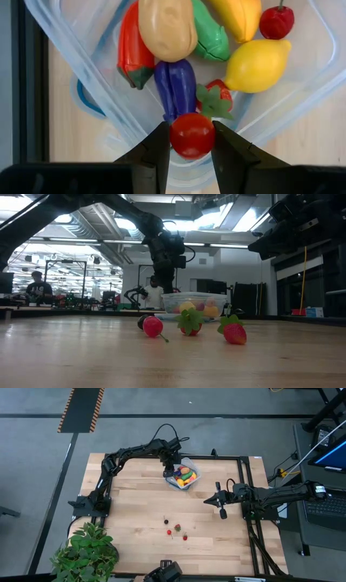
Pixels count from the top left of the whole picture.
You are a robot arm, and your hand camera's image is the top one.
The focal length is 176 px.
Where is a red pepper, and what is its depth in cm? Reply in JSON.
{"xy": [129, 51], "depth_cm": 13.1}
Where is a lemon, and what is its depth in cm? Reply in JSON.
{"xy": [257, 64], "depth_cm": 13.0}
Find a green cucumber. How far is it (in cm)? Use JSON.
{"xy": [210, 35], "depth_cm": 14.0}
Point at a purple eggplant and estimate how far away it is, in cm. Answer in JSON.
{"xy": [175, 86], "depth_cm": 13.4}
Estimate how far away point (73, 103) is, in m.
0.174
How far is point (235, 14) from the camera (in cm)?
14.4
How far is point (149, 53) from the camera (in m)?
0.133
